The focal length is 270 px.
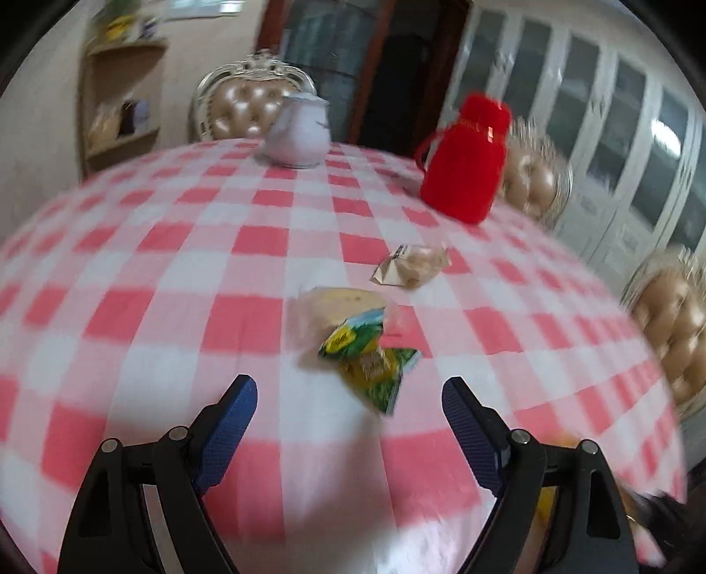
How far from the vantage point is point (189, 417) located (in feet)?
0.397

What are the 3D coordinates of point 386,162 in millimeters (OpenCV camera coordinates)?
(100, -368, 629)

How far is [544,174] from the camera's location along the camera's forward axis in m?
0.757

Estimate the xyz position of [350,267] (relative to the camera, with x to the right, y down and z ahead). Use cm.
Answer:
(0.2, -3.5, 25.1)

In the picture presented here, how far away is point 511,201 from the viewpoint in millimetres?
872

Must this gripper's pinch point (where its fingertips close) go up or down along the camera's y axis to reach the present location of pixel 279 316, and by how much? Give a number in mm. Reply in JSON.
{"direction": "up", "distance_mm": 27}

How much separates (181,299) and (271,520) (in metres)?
0.163

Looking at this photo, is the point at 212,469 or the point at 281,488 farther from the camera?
the point at 281,488

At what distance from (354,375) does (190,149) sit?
638mm

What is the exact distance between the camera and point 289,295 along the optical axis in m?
0.207

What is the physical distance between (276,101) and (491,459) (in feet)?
4.126

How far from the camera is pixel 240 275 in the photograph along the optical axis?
21.2cm

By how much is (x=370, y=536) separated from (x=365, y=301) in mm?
151

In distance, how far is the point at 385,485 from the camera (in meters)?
0.118

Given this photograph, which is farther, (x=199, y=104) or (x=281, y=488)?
(x=199, y=104)

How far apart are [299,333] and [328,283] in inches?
2.38

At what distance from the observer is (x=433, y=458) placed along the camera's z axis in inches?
5.25

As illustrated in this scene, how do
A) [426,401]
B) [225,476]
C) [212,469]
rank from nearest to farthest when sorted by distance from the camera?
[212,469] → [225,476] → [426,401]

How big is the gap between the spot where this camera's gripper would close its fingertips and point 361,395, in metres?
0.034

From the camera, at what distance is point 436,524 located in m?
0.103

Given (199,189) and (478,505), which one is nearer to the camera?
(478,505)

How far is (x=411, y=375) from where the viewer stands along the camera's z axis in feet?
0.574

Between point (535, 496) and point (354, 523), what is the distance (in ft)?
0.301

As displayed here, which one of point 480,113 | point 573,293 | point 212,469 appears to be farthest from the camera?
point 573,293

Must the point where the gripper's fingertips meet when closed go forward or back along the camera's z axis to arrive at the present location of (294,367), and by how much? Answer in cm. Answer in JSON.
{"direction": "forward", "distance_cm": 3.2}

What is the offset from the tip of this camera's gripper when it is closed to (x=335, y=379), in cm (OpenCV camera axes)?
(-0.8, 1.0, 3.1)

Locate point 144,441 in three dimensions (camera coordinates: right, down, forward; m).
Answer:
(-0.110, 0.073, 0.102)
